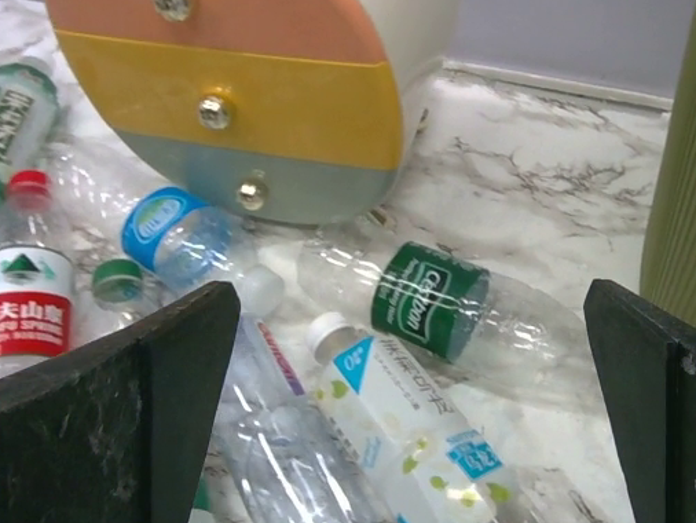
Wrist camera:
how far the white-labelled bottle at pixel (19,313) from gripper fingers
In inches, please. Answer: approximately 13.5 in
